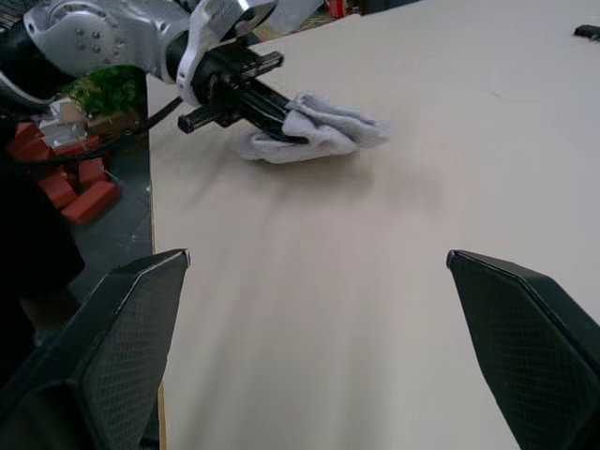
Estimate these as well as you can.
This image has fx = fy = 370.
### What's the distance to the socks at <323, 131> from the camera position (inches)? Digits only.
12.0

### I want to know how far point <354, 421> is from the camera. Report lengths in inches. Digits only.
7.6

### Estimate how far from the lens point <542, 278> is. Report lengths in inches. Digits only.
2.9

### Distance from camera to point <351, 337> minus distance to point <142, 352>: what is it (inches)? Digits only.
6.1

